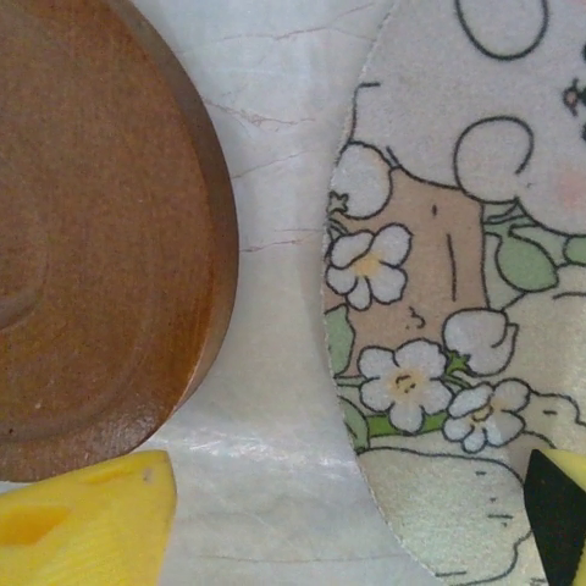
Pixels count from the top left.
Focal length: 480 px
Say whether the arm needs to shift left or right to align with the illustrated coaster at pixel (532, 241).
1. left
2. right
2. right
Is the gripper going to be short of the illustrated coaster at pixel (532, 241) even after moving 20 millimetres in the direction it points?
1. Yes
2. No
2. No
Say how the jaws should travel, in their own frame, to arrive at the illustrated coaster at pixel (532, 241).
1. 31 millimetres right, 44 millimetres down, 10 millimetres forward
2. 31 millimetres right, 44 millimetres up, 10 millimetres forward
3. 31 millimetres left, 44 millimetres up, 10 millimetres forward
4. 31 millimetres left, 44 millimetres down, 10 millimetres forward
2. 31 millimetres right, 44 millimetres up, 10 millimetres forward
